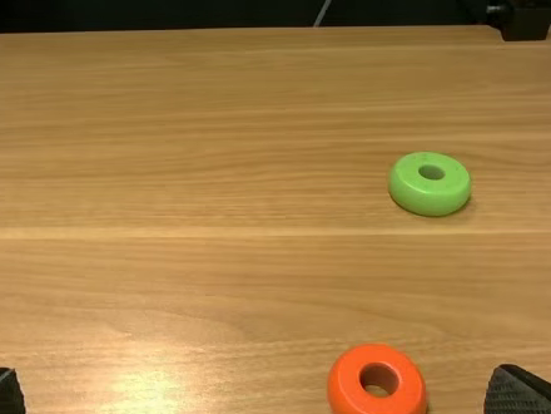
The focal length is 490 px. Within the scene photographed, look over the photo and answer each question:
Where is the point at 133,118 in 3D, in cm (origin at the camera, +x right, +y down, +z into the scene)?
(-12.4, -7.7, 42.4)

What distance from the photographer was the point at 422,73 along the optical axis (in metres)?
0.490

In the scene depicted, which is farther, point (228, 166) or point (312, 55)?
point (312, 55)

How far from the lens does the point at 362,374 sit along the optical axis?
216 millimetres

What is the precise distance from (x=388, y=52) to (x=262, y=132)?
207 millimetres

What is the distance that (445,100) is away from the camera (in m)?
0.447

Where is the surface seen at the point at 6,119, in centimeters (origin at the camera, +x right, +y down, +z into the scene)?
(-23.7, -7.7, 42.2)

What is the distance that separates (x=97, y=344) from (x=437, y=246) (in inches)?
8.09

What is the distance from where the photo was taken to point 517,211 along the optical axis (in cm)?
33.0

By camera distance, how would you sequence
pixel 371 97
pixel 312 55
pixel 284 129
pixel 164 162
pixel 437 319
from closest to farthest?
1. pixel 437 319
2. pixel 164 162
3. pixel 284 129
4. pixel 371 97
5. pixel 312 55

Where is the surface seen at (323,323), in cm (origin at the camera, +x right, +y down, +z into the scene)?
(2.5, 6.1, 25.9)

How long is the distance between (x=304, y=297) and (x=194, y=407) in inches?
3.35

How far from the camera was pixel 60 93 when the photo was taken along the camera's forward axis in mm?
459

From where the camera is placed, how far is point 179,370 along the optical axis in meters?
0.235

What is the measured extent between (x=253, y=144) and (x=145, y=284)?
0.519 feet

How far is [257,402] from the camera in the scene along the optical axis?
0.732ft

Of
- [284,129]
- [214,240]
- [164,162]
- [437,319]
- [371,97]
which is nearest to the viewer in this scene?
[437,319]

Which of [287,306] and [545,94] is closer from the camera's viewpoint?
[287,306]

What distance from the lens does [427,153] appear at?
34.8 cm

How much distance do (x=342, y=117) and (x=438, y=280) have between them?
0.619ft

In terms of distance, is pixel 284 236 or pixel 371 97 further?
pixel 371 97

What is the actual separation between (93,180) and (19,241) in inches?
2.85

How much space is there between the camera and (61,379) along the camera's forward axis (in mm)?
230
